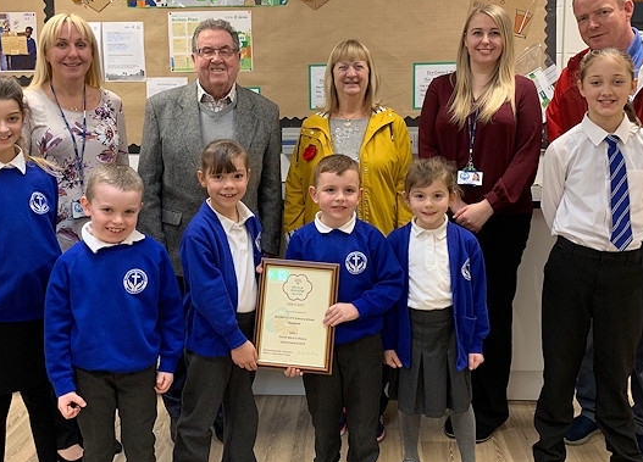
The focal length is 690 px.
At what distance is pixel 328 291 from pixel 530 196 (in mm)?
958

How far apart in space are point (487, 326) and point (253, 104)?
3.79ft

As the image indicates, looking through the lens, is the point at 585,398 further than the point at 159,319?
Yes

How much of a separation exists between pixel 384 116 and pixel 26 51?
2.00 metres

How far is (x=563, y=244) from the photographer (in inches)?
85.5

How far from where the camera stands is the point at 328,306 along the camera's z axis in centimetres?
211

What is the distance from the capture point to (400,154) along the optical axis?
258 cm

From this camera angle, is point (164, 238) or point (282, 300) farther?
point (164, 238)

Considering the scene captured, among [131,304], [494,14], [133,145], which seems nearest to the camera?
[131,304]

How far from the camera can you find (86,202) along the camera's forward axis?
1.98 m

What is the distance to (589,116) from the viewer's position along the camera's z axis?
2.10 meters

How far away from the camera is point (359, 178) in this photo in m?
2.15

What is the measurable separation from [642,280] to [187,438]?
1.49 meters

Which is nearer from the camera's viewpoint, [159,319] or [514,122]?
[159,319]

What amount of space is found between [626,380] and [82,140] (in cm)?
197

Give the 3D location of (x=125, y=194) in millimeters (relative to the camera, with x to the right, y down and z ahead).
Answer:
(-547, -102, 1913)

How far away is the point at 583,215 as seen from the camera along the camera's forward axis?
209cm

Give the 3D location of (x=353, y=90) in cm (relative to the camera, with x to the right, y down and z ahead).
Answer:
(12, -51, 253)

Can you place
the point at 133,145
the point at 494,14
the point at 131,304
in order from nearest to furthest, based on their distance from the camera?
1. the point at 131,304
2. the point at 494,14
3. the point at 133,145

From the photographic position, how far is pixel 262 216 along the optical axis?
8.57ft

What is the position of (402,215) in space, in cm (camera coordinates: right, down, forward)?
(30, -6, 259)

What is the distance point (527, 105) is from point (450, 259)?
0.71m

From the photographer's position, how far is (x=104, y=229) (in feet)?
6.31
